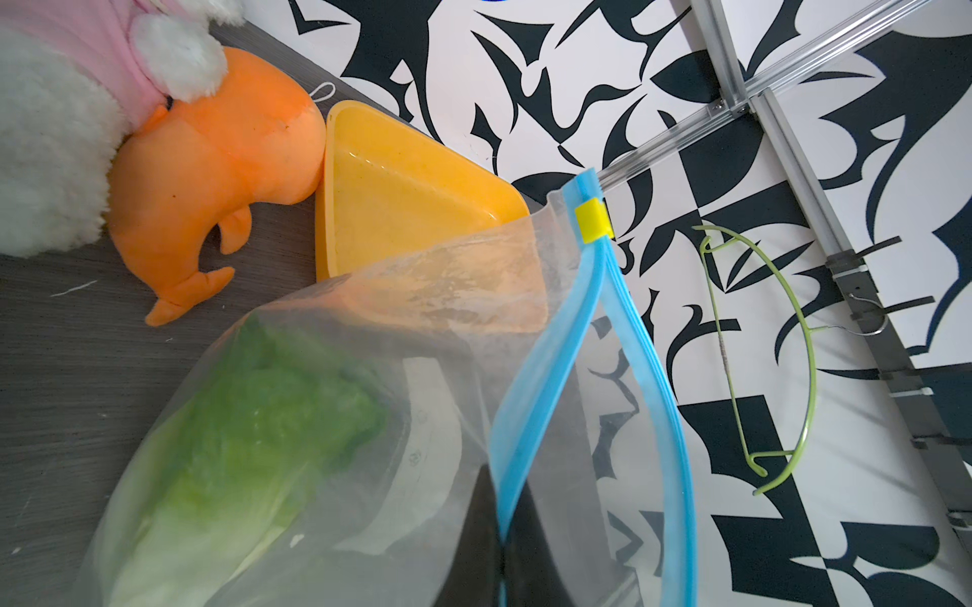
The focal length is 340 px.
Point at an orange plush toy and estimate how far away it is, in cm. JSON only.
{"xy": [224, 153], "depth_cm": 26.3}
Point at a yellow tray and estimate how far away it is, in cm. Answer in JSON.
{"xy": [403, 197], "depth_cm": 48.4}
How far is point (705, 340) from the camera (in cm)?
60.9
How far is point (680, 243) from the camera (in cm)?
66.3
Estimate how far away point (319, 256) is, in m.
0.323
